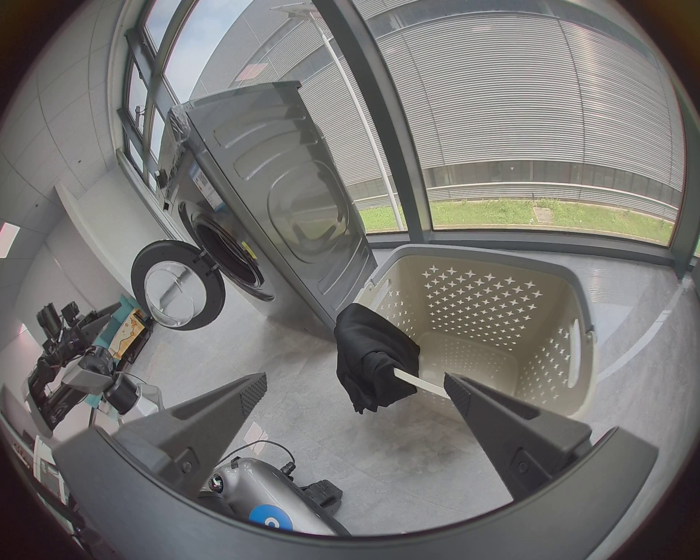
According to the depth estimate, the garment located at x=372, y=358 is 10.1 inches from the camera.
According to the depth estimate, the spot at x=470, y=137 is 19.7 inches from the camera.
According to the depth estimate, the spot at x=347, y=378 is 11.4 inches from the camera.
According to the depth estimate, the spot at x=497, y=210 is 25.6 inches from the camera.
